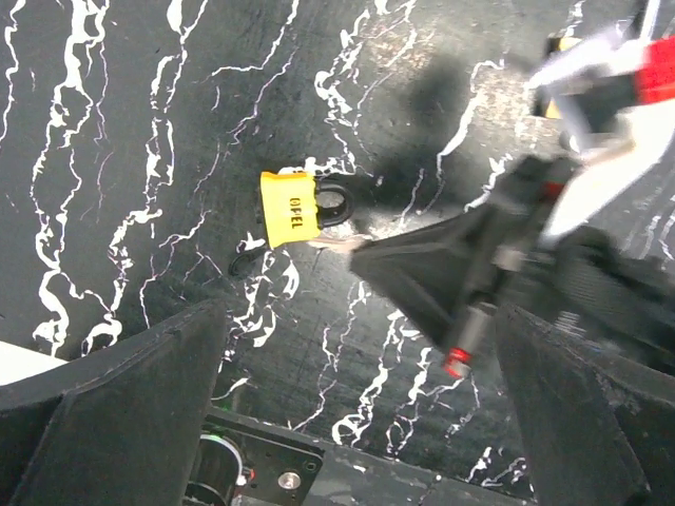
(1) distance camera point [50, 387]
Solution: 8.1 cm.
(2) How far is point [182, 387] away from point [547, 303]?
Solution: 13.7 cm.
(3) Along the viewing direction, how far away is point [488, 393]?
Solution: 39.1 cm.
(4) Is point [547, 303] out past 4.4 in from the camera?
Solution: Yes.
